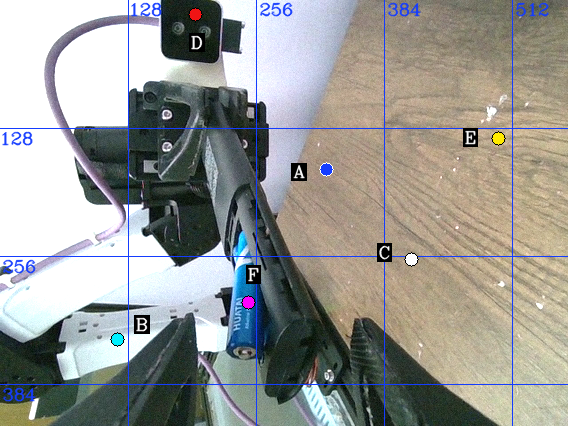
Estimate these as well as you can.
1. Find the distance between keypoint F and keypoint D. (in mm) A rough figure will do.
I get 212 millimetres.
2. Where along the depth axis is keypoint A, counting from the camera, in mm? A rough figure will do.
It's roughly 586 millimetres from the lens.
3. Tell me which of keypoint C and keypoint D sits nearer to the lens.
Keypoint D, it seems.
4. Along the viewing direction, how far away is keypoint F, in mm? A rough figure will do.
Approximately 99 millimetres.
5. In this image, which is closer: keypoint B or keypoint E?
Keypoint E is nearer.
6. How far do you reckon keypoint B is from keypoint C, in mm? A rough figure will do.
Roughly 354 millimetres.
